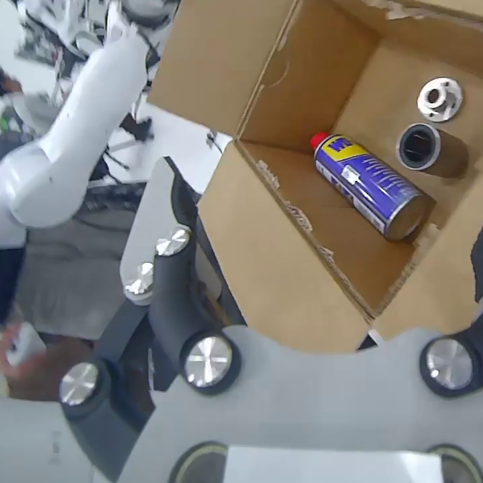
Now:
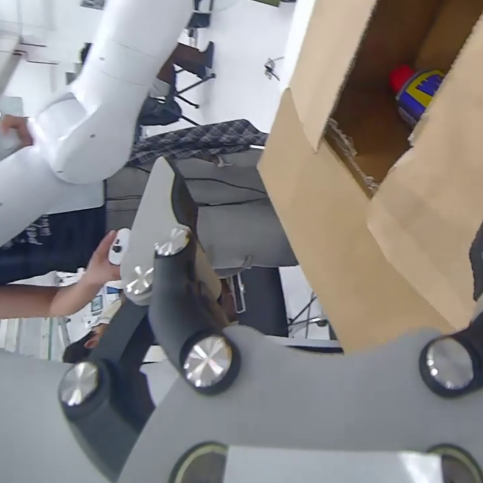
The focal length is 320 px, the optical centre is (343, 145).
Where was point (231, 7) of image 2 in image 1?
hidden
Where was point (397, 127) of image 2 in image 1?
[315, 176]
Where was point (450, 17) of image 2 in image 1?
[357, 100]
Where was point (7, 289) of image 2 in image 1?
out of view
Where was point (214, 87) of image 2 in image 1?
[146, 151]
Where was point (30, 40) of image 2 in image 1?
out of view
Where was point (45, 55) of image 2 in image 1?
out of view
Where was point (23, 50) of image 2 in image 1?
out of view
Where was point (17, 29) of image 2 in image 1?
out of view
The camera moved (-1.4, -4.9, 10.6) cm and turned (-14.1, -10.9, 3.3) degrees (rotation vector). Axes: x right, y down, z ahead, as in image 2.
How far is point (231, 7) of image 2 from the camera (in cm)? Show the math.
Same point in image 1: hidden, so can't triangulate
Depth ≈ 264.8 cm
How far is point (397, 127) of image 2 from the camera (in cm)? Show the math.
Same point in image 1: (315, 176)
Lens distortion: small
Corrected for the turn = (315, 176) rotated by (14.1, 10.9, -3.3) degrees = (376, 96)
Shift in y = 96 − 127 = -31 px
Pixels from centre = 96 − 145 = -49 px
Depth = (focal length × move down − pixels from centre × move ahead) / shift = (320 × (-4.9) − (-49) × 10.6) / (-31) = (-1568 − (-519.4)) / (-31) = -1048.6 / (-31) = 33.8 cm
